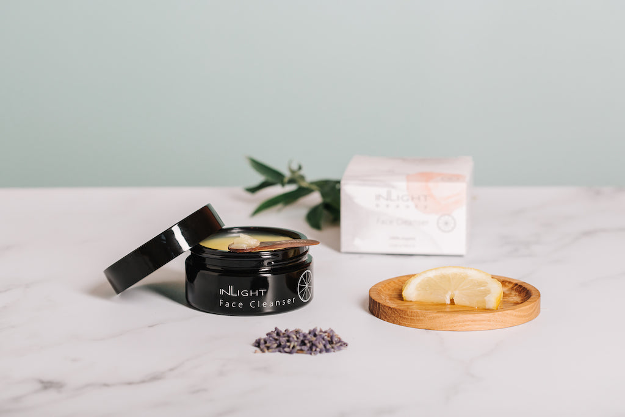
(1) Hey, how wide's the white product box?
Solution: 0.095m.
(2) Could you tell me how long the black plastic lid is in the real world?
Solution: 0.075m.
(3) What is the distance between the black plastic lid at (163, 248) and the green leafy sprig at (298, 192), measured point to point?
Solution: 0.309m.
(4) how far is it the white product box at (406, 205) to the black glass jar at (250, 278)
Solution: 0.197m.
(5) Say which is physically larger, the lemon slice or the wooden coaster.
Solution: The wooden coaster.
